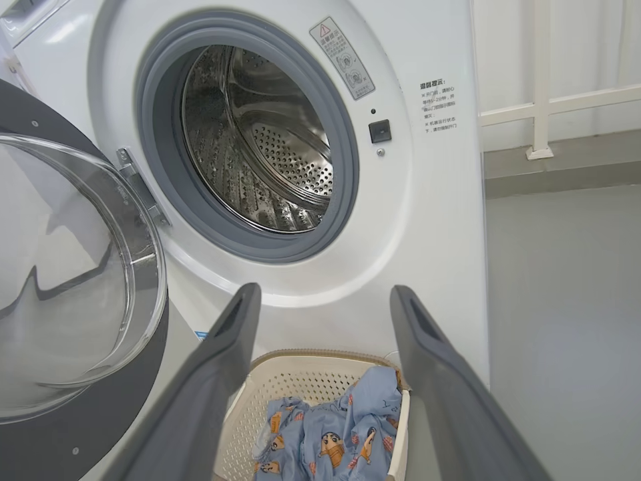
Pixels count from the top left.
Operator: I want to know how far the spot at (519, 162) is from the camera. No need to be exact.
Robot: 101 cm
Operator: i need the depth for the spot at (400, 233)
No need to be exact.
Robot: 38 cm
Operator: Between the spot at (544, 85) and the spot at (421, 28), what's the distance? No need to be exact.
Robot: 84 cm
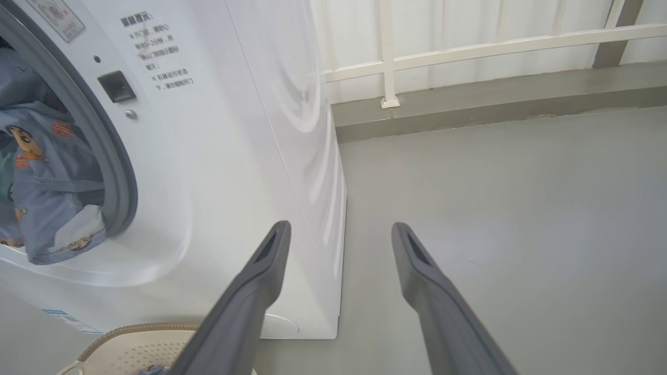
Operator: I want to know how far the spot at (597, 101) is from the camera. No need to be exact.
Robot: 79 cm
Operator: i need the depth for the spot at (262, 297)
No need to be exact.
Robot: 8 cm
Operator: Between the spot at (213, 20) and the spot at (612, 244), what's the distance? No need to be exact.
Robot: 70 cm
